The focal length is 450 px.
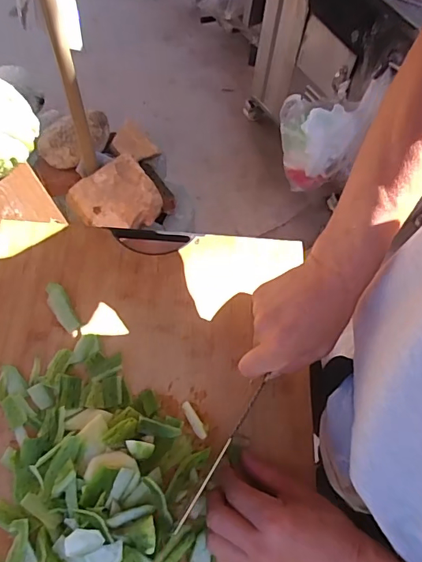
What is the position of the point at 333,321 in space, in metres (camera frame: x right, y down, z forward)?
(0.100, 0.034, 0.376)

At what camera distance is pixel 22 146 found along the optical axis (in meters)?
0.53

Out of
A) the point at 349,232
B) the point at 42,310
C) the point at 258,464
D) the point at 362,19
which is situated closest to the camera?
the point at 349,232

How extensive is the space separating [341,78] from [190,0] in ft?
3.72

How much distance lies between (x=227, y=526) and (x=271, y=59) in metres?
1.47

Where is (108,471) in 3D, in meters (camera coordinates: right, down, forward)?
(-0.091, 0.166, 0.385)

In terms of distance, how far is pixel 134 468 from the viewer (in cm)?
39.6

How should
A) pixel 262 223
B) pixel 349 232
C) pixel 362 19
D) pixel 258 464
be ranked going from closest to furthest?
pixel 349 232, pixel 258 464, pixel 362 19, pixel 262 223

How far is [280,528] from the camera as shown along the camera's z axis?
33.8cm

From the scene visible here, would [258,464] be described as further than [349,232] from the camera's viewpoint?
Yes

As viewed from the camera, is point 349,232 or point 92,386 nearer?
point 349,232

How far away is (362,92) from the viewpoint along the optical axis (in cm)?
123.7

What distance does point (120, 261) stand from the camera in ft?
1.69

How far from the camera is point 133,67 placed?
1785mm

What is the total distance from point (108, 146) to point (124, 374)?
0.77 metres

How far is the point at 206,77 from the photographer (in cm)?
182.2

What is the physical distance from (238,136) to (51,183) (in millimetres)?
823

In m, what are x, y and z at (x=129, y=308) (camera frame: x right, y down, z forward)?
(-0.090, 0.031, 0.486)

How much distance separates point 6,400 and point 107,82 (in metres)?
1.56

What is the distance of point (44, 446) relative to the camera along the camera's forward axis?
40.4 centimetres

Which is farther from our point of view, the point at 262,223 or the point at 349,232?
the point at 262,223

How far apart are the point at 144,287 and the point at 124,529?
23.9 cm

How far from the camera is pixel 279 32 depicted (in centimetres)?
138.3
